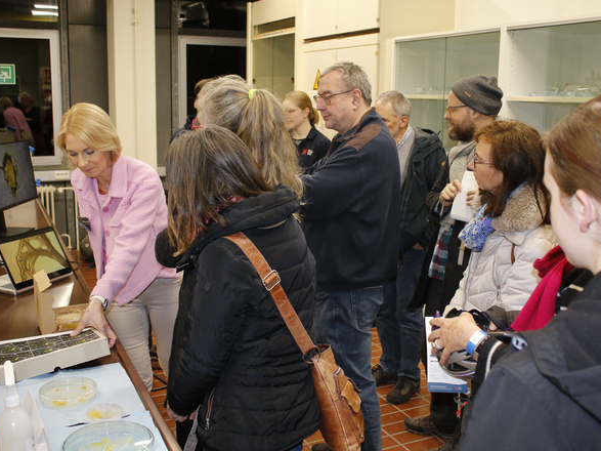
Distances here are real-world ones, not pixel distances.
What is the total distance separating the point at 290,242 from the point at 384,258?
0.88 metres

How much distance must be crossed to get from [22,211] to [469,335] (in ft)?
12.5

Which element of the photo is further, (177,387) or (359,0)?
(359,0)

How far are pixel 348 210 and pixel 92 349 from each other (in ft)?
3.35

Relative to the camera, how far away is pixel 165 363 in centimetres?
231

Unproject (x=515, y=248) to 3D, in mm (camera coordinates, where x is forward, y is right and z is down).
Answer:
(1736, 668, 72)

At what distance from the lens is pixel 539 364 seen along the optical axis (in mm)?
705

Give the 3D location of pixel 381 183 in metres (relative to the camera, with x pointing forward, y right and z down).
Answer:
(2.19, 0.32, -0.16)

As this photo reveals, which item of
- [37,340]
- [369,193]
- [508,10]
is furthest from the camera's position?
[508,10]

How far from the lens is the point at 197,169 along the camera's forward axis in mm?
1401

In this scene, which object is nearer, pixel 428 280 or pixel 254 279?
pixel 254 279

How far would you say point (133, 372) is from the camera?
1670 mm

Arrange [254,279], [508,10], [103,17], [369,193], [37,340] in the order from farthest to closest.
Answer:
[103,17] > [508,10] > [369,193] > [37,340] > [254,279]

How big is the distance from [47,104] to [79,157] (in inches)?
204

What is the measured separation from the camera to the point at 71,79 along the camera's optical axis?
6624mm

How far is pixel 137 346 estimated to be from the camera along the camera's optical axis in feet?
7.22

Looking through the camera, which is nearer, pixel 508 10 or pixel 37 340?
pixel 37 340

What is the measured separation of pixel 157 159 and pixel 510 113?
442cm

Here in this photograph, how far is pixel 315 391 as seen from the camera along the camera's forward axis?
154 centimetres

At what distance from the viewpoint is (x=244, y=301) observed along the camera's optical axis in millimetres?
1345

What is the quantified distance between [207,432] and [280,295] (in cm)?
40

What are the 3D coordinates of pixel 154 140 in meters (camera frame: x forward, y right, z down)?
(6.36, -1.64, -0.95)

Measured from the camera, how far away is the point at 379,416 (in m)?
2.18
